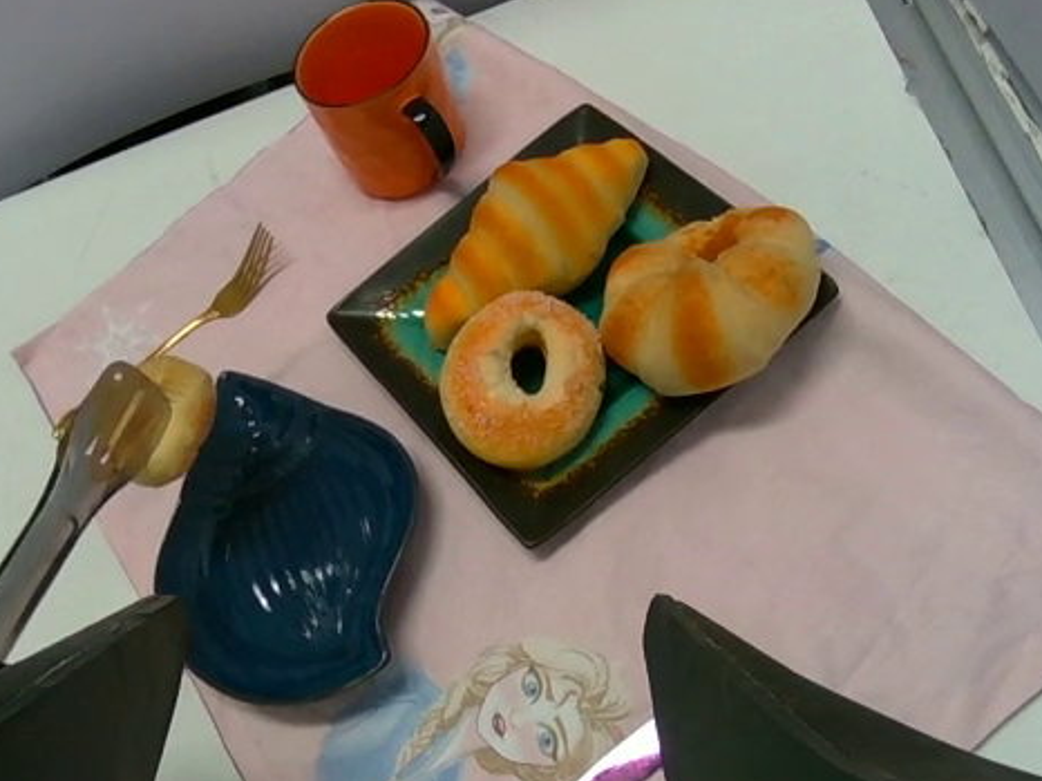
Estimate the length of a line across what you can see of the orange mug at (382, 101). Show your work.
Real size ≈ 7.9 cm
Edges: (323, 131), (441, 72)
Size in pixels = √((441 − 323)² + (131 − 72)²) = 132 px
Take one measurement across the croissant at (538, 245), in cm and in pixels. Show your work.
Real size ≈ 7.3 cm
Edges: (475, 211), (591, 273)
Size in pixels = √((591 − 475)² + (273 − 211)²) = 132 px
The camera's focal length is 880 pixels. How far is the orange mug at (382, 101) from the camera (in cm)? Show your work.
Distance = focal length × real size ÷ size in pixels = 880 × 7.9 ÷ 132 = 52.7 cm
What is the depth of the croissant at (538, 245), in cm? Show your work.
Distance = focal length × real size ÷ size in pixels = 880 × 7.3 ÷ 132 = 48.7 cm
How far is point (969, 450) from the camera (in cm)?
40.2
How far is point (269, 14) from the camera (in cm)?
64.0
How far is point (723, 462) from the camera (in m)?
0.438
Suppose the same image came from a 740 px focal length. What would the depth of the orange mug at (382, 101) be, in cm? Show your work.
Distance = focal length × real size ÷ size in pixels = 740 × 7.9 ÷ 132 = 44.3 cm
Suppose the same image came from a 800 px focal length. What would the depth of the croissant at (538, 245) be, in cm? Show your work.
Distance = focal length × real size ÷ size in pixels = 800 × 7.3 ÷ 132 = 44.2 cm
